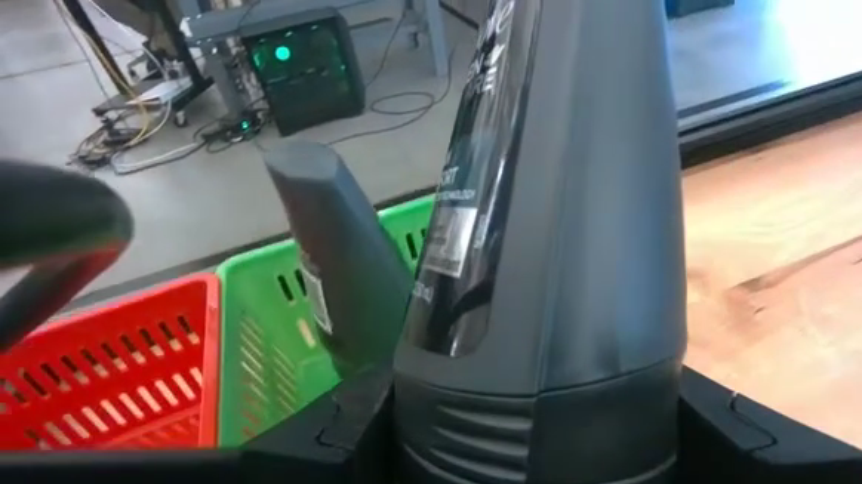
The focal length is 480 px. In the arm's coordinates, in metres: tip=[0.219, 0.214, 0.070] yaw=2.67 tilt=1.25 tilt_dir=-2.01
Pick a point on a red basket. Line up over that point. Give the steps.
Red basket: at (110, 376)
Where the gripper would land: (521, 354)
Offset right in the picture ≈ -0.160 m
Offset up in the picture ≈ 0.044 m, after correcting for the viewing angle (in raw pixels, the point is below the landing spot)
Picture right, in the arm's axes = (cos(yaw), sin(yaw)) = (cos(2.67), sin(2.67)) = (-0.891, 0.454)
Picture up, in the arm's axes = (-sin(yaw), cos(yaw)) = (-0.454, -0.891)
Move = offset right × picture right + offset up × picture up = -0.160 × (-0.891, 0.454) + 0.044 × (-0.454, -0.891) = (0.123, -0.112) m
Goal = tip + move = (0.219, 0.214) + (0.123, -0.112) = (0.342, 0.102) m
Distance to move = √(0.123² + (-0.112)²) = 0.166 m
Already lined up (within 0.02 m)? 0.166 ≥ 0.02, so no
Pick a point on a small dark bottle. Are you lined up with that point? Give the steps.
Small dark bottle: at (357, 274)
Where the gripper would land: (521, 354)
Offset right in the picture ≈ -0.043 m
Offset up in the picture ≈ 0.029 m
Picture right, in the arm's axes = (cos(yaw), sin(yaw)) = (cos(2.67), sin(2.67)) = (-0.891, 0.454)
Picture up, in the arm's axes = (-sin(yaw), cos(yaw)) = (-0.454, -0.891)
Move = offset right × picture right + offset up × picture up = -0.043 × (-0.891, 0.454) + 0.029 × (-0.454, -0.891) = (0.025, -0.045) m
Goal = tip + move = (0.219, 0.214) + (0.025, -0.045) = (0.244, 0.169) m
Distance to move = √(0.025² + (-0.045)²) = 0.051 m
Lined up (within 0.02 m)? 0.051 ≥ 0.02, so no
